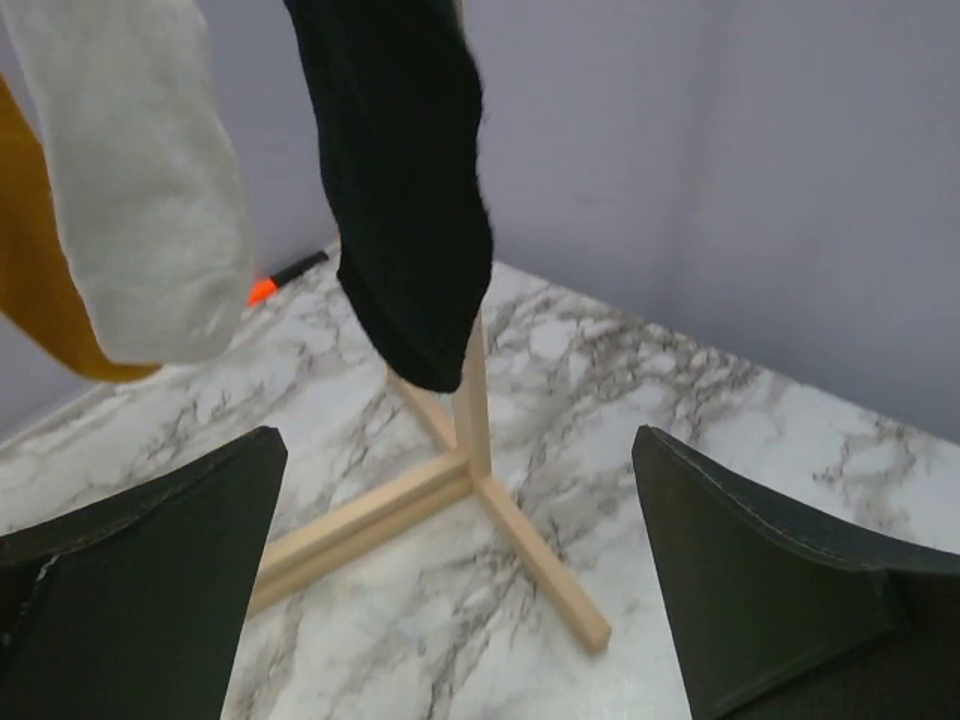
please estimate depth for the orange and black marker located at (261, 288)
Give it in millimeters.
601mm
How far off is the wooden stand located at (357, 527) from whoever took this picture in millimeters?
368mm
